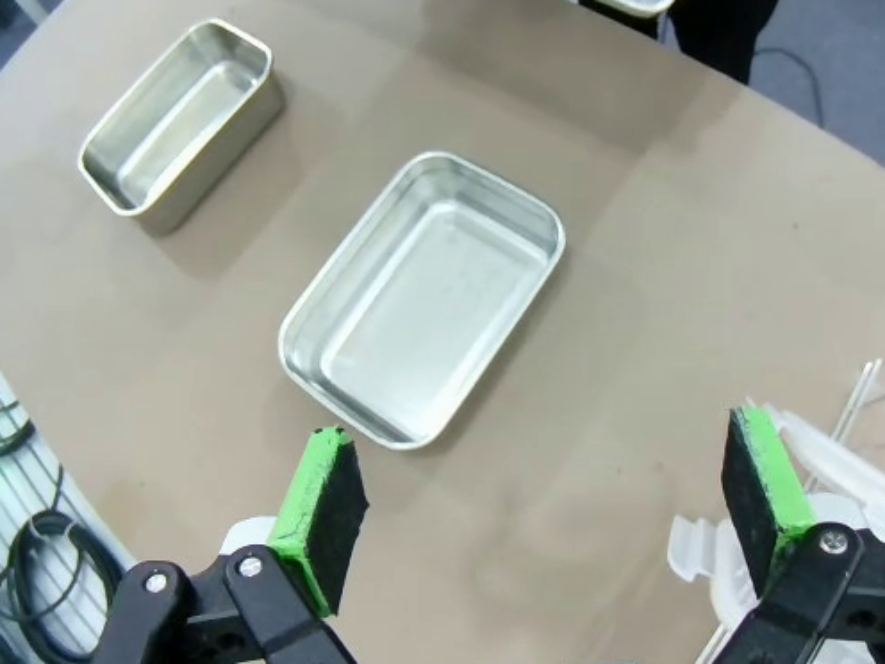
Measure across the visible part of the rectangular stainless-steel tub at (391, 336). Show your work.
Real size ≈ 12.7 cm
Edge pixels: (344, 242), (498, 349)
Apparent size = √((498 − 344)² + (349 − 242)²) = 188 px
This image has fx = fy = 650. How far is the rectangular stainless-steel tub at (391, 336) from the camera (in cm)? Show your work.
Distance = focal length × real size / apparent size = 650 × 12.7 / 188 = 43.9 cm
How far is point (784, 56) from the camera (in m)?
1.623
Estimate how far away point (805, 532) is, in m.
0.091
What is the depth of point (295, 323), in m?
0.411
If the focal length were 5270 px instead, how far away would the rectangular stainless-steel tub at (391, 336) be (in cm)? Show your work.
Distance = focal length × real size / apparent size = 5270 × 12.7 / 188 = 356.0 cm
